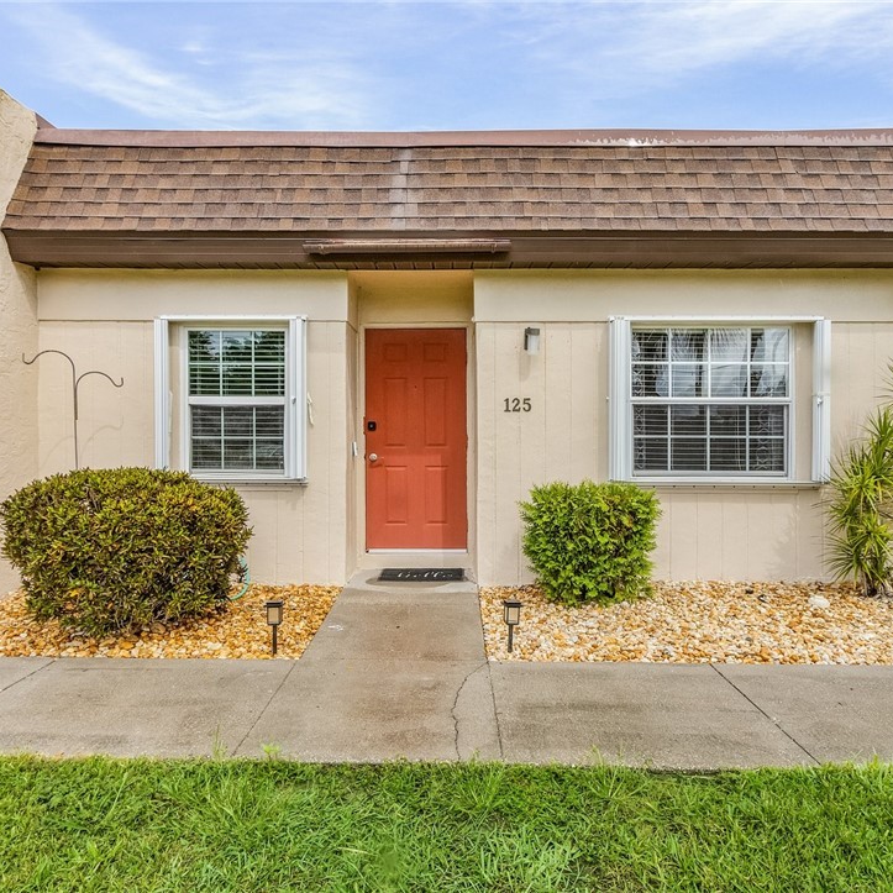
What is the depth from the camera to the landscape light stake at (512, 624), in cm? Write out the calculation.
Opposite edges: (516, 599), (508, 652)
Physical size across the line of sight ≈ 33.1 cm
Size in the image = √((516 − 508)² + (652 − 599)²) = 54 px
Focal length ≈ 600 px
Distance from the camera = focal length × physical size ÷ size in the image = 600 × 33.1 ÷ 54 = 367.8 cm
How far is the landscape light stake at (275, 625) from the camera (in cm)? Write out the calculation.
Opposite edges: (274, 599), (274, 656)
Physical size across the line of sight ≈ 34.7 cm
Size in the image = 656 − 599 = 57 px
Distance from the camera = focal length × physical size ÷ size in the image = 600 × 34.7 ÷ 57 = 365.3 cm
